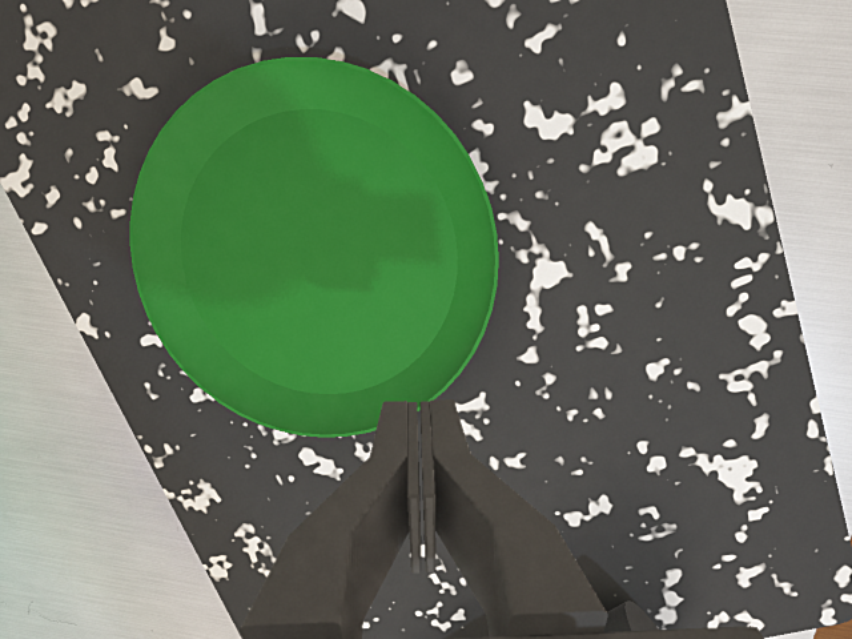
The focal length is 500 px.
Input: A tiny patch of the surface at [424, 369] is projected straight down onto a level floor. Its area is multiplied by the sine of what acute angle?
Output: 62°
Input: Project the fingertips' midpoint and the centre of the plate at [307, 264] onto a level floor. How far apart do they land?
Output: 0.060 m
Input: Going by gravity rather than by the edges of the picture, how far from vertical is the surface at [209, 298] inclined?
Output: 90°
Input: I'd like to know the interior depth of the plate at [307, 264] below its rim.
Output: 0.009 m
